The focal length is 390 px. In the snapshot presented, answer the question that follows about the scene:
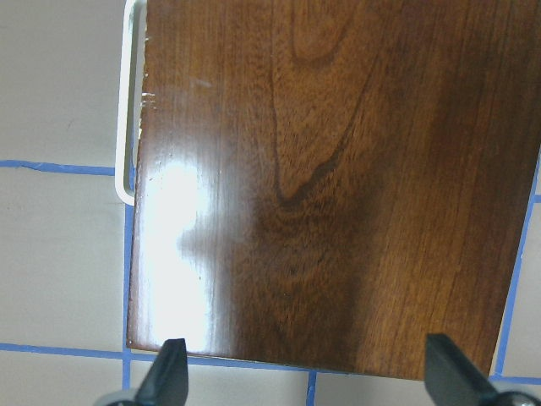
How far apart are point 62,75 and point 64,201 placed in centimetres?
14.6

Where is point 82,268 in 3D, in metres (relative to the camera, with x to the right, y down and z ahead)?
(-0.234, 0.079, 0.483)

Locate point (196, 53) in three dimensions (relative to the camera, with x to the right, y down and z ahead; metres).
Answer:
(-0.046, -0.092, 0.239)

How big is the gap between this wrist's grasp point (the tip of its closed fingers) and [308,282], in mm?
105

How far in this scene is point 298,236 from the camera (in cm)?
25.9

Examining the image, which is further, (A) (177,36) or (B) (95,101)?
(B) (95,101)

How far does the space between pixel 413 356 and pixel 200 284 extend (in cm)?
15.7

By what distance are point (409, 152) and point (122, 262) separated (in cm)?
37.1

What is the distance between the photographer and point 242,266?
26.2 cm

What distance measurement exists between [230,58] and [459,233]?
186 mm

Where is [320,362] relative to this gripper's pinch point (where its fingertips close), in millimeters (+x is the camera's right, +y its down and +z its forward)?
(21, 53, 114)

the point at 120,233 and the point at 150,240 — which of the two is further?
the point at 120,233

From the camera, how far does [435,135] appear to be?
0.818 feet

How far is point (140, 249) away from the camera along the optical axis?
0.850ft

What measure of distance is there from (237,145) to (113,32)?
29.2 centimetres

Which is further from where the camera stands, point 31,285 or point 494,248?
point 31,285

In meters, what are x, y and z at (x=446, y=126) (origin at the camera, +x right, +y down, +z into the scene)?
(0.110, -0.049, 0.248)

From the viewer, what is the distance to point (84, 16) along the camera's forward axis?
1.434 feet

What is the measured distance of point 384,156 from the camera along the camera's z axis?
251 mm

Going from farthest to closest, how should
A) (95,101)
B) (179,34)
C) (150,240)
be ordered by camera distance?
(95,101), (150,240), (179,34)

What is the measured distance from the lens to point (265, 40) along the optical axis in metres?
0.238

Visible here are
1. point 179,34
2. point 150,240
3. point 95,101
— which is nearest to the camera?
point 179,34

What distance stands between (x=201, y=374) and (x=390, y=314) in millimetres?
324

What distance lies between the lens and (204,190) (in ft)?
0.831

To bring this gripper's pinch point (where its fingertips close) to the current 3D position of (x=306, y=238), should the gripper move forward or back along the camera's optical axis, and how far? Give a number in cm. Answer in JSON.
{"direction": "forward", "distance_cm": 9.9}

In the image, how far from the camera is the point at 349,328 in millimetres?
271

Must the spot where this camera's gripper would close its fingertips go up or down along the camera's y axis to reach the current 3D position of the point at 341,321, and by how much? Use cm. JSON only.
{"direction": "down", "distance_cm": 2.3}
